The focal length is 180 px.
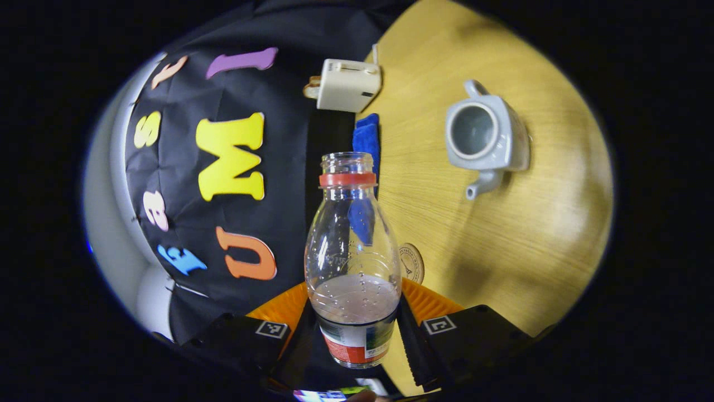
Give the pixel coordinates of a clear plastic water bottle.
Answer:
[351,245]

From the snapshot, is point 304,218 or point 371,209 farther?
point 304,218

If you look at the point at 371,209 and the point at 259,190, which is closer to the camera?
the point at 371,209

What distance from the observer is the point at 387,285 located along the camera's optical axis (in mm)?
85

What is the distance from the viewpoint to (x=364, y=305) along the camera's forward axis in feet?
0.258

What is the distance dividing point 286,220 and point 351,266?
0.594 meters

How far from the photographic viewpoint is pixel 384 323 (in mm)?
80

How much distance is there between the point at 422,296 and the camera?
93mm

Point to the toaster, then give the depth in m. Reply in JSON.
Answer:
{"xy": [346, 84], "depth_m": 0.322}

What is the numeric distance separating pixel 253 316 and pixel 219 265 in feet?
2.931

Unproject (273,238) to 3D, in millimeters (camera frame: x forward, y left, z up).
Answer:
(632, 328, -161)

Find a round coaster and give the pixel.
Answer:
[411,262]

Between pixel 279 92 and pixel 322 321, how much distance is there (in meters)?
0.659

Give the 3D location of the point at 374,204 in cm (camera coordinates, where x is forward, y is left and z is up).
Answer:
(9.2, -0.9, -0.1)

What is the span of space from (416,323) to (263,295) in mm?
902

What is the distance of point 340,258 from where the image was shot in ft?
0.272

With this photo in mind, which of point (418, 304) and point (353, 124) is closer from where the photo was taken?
point (418, 304)

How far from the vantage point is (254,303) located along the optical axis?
67.0 cm

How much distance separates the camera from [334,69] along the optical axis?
0.298 meters

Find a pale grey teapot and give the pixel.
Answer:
(485, 137)

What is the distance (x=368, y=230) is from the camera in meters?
0.086
